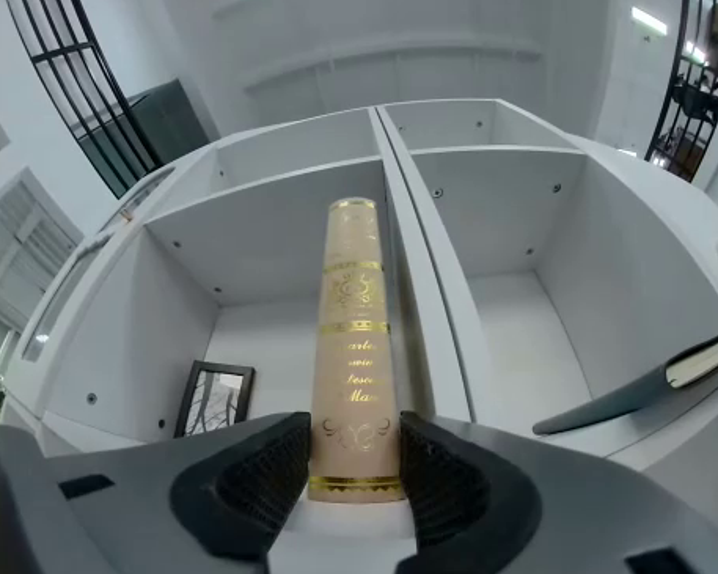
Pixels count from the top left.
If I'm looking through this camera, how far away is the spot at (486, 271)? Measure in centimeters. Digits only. 41.4
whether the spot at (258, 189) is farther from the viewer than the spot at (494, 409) yes
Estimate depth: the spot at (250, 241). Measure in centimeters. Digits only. 35.5
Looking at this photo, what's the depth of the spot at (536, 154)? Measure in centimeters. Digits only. 24.5
